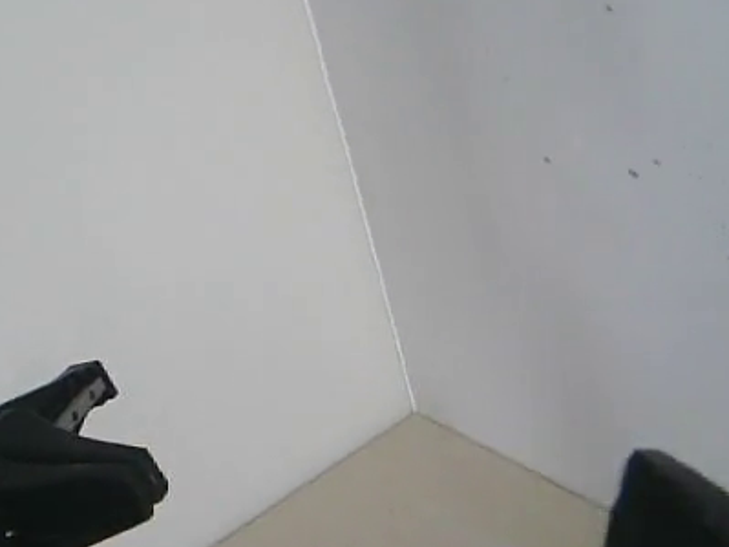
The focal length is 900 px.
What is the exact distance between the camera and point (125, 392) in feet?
3.207

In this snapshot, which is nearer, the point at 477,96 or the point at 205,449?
the point at 477,96

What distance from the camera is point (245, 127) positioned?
39.81 inches

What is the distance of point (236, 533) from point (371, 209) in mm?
443

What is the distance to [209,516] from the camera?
1096mm

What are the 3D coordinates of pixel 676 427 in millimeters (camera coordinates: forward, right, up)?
(878, 291, -144)

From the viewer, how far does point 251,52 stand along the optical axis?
0.998 metres

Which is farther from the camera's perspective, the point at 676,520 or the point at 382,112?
the point at 382,112

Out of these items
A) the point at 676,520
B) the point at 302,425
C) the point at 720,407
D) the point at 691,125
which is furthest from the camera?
the point at 302,425

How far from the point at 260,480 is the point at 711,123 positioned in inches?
27.39

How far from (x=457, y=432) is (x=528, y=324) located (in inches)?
11.89

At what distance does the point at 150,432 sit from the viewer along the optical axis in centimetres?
100.9

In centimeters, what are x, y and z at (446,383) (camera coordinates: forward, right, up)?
(116.4, 10.4, -14.0)

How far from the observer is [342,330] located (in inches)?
45.69

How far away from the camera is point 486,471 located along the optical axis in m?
1.149

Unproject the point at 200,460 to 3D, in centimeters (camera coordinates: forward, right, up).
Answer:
(106.2, -19.6, -22.2)

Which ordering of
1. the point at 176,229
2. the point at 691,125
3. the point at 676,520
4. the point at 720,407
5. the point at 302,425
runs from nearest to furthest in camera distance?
the point at 676,520 < the point at 691,125 < the point at 720,407 < the point at 176,229 < the point at 302,425

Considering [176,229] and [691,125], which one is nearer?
[691,125]

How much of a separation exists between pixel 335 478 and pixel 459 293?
327 millimetres

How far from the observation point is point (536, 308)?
94.7 centimetres

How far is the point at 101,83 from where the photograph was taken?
2.941 feet

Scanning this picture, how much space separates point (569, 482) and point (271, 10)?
633mm

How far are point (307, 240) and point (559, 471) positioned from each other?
0.398 meters
